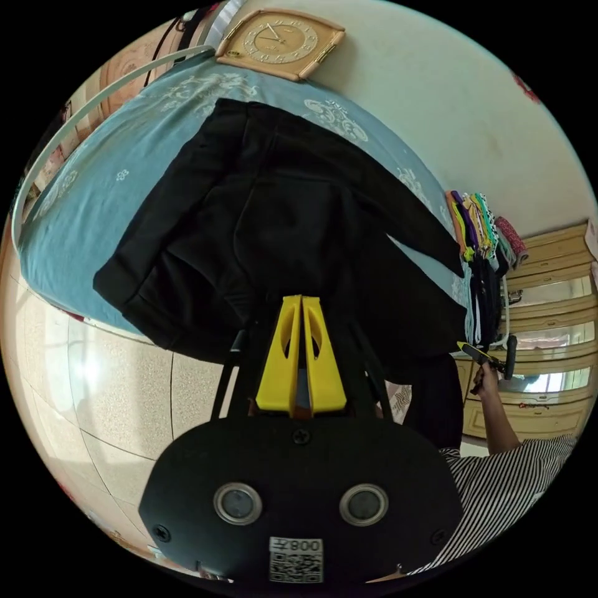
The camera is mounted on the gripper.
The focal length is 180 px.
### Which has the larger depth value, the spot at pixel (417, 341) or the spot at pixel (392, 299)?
The spot at pixel (417, 341).

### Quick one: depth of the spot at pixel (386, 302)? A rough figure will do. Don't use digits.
Four hundred ninety-three millimetres.

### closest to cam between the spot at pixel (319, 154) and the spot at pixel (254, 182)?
The spot at pixel (254, 182).

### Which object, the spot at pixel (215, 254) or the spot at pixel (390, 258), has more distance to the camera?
The spot at pixel (390, 258).

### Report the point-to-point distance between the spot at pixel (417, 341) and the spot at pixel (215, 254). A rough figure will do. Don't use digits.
Seven hundred ten millimetres.

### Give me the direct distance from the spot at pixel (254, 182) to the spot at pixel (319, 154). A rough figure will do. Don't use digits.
Two hundred twenty-six millimetres.

